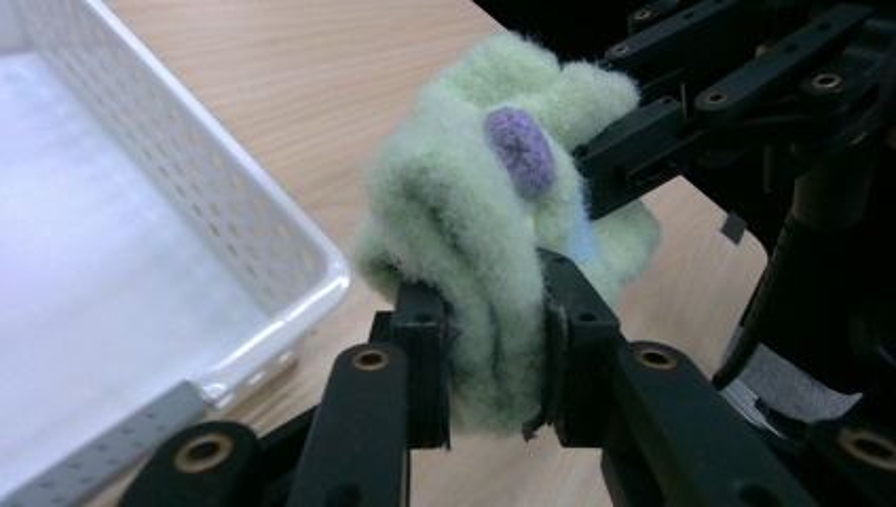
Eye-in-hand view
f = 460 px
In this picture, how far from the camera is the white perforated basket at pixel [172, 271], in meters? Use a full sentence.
In camera coordinates, the white perforated basket at pixel [172, 271] has a depth of 0.231 meters.

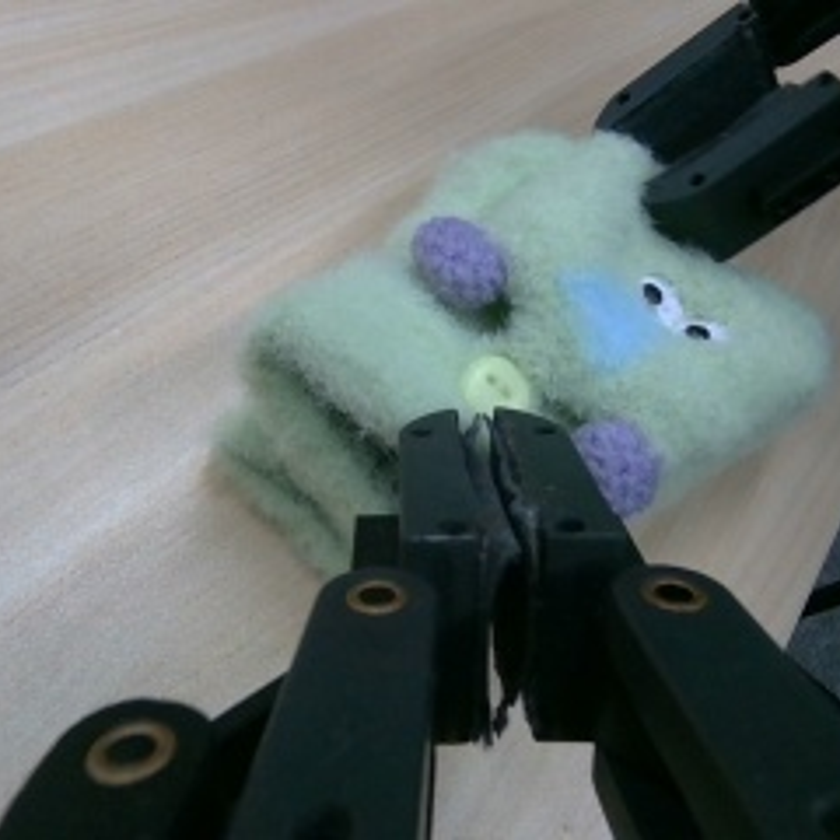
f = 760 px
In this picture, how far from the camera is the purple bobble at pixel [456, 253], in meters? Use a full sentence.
In camera coordinates, the purple bobble at pixel [456, 253] has a depth of 0.121 meters.

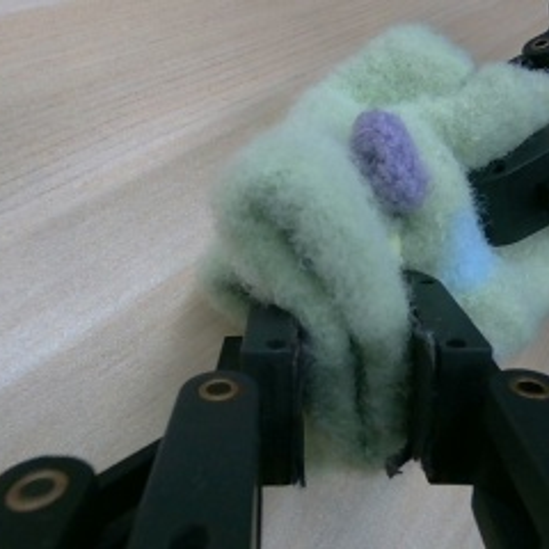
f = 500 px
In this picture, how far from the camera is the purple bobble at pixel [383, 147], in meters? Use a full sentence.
In camera coordinates, the purple bobble at pixel [383, 147] has a depth of 0.082 meters.

